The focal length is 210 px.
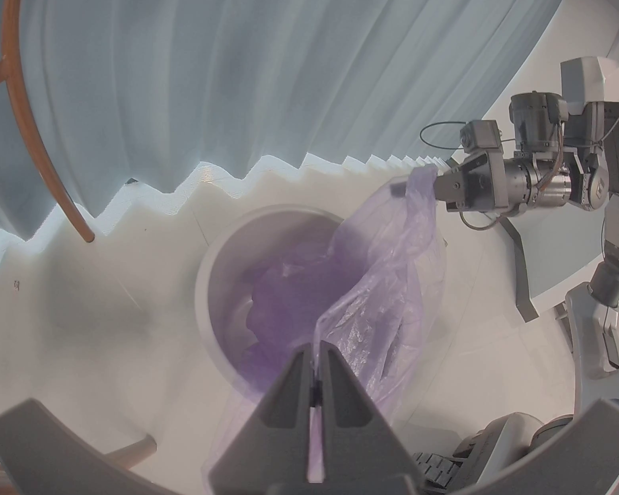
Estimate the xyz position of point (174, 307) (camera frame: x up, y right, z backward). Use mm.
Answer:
(-124, -271, -363)

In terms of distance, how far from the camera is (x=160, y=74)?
9.32 inches

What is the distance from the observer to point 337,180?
81.3cm

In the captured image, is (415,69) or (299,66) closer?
(299,66)

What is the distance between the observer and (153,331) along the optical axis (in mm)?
322

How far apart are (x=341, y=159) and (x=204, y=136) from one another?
531 mm

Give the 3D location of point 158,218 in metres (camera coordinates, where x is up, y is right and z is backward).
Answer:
(0.071, -0.392, -0.457)

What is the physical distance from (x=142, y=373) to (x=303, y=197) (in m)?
0.64

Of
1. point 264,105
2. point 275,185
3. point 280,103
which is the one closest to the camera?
point 264,105

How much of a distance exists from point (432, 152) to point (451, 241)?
0.93m

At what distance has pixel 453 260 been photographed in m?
0.80

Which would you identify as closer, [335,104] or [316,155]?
[335,104]

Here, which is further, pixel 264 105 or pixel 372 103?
pixel 372 103

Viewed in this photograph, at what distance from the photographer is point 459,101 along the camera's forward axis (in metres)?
0.89

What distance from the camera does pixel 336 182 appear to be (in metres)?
0.80

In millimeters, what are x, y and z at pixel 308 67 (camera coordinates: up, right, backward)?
(484, -3, -440)

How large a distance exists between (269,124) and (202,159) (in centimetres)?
23.2

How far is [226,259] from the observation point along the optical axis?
0.23 m

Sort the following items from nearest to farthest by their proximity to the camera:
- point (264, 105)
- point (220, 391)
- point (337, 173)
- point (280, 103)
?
point (220, 391), point (264, 105), point (280, 103), point (337, 173)

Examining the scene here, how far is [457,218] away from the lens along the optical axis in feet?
3.55

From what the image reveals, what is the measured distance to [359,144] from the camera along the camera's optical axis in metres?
0.82

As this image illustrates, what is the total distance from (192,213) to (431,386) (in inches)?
31.08

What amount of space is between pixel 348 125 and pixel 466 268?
81.1cm
